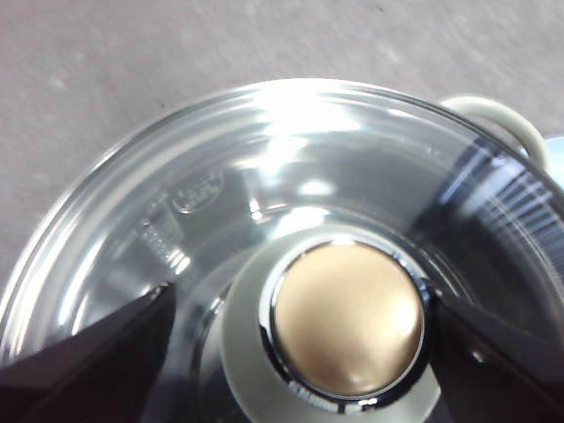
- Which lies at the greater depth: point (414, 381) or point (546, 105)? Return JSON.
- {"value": "point (546, 105)"}
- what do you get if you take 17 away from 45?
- 45 minus 17 is 28.
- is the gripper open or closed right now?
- it looks open, with its two dark fingers spread apart on either side of the frame.
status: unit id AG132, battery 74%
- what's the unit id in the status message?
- the unit id is AG132.
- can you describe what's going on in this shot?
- the camera is looking down at a shiny, see-through glass lid with a metal rim and a round knob that has a tan top. dark gripper fingers come in from both sides near the bottom, and a pale curved handle pokes out at the upper right. it all sits on a plain greyish surface.
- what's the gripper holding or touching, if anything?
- it seems to be around the round knob, but i can't tell if it's actually touching it.
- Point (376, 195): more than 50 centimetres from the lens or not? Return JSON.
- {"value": false}
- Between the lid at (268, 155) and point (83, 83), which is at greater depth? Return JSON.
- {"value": "point (83, 83)"}
